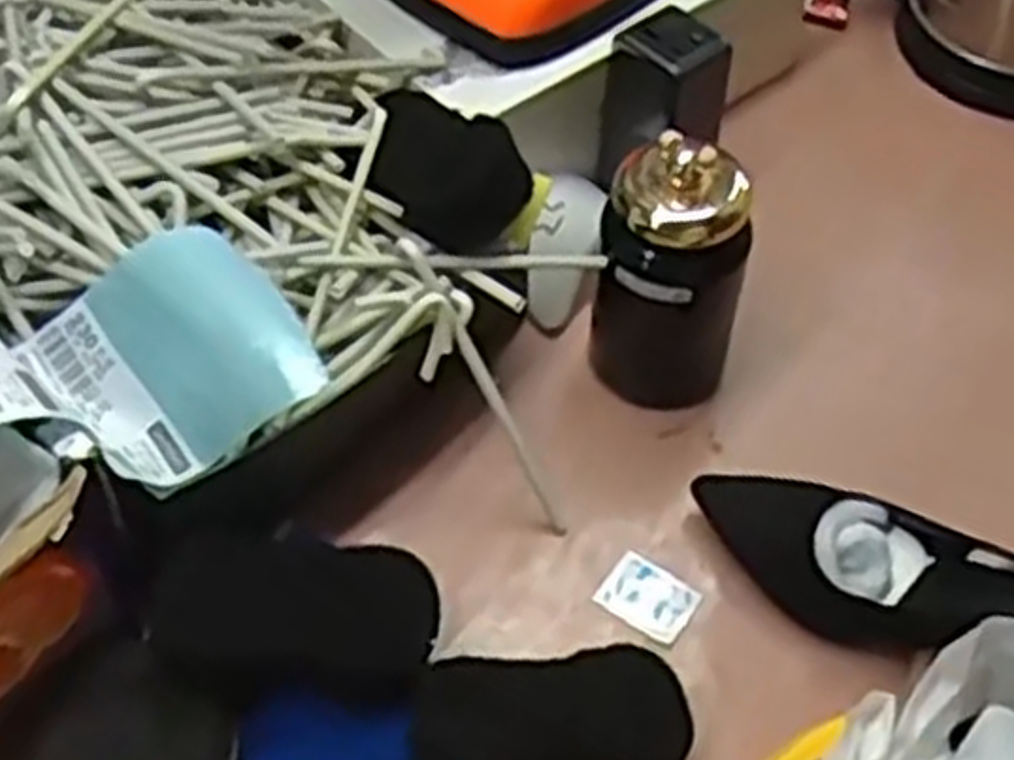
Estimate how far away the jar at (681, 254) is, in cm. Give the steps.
Edge pixels: (696, 140), (637, 407)
True size ≈ 14.4 cm
Apparent size = √((696 − 637)² + (407 − 140)²) = 273 px
Focal length ≈ 1370 px
Distance = focal length × true size ÷ apparent size = 1370 × 14.4 ÷ 273 = 72.3 cm
